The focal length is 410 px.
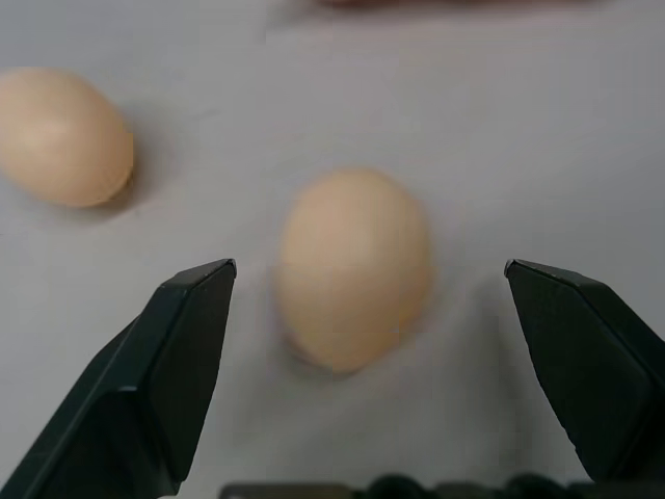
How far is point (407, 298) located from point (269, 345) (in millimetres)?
36

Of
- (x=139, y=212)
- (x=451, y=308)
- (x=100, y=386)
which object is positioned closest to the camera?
(x=100, y=386)

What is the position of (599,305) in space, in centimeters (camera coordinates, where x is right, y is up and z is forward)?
(4.6, -0.9, 7.0)

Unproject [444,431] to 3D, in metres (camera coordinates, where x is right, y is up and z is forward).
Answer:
(0.025, -0.041, 0.092)

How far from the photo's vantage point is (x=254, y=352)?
0.099 metres

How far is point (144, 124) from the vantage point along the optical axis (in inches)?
5.65

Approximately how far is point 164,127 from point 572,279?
132 mm

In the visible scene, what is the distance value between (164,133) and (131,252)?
1.78 inches

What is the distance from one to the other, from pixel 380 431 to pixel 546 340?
42 millimetres

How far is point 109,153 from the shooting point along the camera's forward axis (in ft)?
0.378

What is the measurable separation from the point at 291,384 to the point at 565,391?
0.058 m

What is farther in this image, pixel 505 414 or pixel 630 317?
pixel 505 414

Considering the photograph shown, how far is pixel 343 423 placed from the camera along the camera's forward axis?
96 millimetres

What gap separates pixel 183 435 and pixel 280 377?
3.2 cm

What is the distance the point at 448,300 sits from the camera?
10.5cm

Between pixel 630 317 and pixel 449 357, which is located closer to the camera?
pixel 630 317

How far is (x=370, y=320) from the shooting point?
84 millimetres

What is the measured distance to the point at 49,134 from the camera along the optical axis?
0.347ft

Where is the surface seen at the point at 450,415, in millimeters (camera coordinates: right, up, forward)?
(27, -38, 94)

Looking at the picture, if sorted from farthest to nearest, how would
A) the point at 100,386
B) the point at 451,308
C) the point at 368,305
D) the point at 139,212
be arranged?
the point at 139,212, the point at 451,308, the point at 368,305, the point at 100,386

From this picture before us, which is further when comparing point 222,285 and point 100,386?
point 222,285

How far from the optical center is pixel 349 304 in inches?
3.21

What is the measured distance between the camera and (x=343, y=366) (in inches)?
3.50
